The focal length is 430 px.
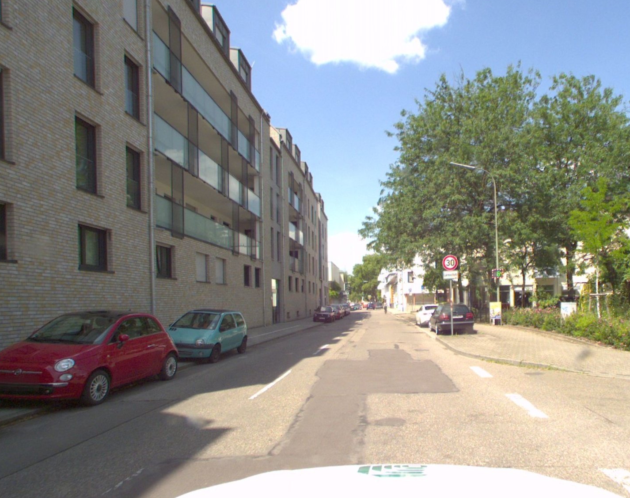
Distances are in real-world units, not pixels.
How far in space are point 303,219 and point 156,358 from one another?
3459 centimetres

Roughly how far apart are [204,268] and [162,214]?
4059mm

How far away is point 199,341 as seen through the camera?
12.2 meters

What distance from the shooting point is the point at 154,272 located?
1602 centimetres

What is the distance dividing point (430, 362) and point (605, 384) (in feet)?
13.8

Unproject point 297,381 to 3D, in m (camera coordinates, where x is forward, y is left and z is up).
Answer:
(8.53, 0.31, -2.63)

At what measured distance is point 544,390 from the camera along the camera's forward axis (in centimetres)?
643

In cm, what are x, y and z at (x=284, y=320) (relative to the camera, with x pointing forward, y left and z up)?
(3390, 214, -554)

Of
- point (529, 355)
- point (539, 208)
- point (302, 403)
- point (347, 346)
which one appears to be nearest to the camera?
point (302, 403)

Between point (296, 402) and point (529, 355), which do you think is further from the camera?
point (529, 355)

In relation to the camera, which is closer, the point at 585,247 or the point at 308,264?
the point at 585,247

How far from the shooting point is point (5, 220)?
10.7 meters

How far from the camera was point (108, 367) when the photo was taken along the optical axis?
7.77m

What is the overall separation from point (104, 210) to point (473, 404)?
11858 millimetres

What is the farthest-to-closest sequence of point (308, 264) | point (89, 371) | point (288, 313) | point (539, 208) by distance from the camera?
point (308, 264) > point (288, 313) > point (539, 208) > point (89, 371)

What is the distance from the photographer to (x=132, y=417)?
21.1 ft

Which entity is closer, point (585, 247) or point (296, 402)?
point (296, 402)

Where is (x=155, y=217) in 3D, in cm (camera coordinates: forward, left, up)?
(1647, 541, 98)

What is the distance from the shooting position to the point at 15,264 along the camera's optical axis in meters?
10.6

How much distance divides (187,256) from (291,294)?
1845 centimetres

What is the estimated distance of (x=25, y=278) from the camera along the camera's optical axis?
35.5 ft

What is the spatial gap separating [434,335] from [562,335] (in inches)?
231

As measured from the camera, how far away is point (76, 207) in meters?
12.7
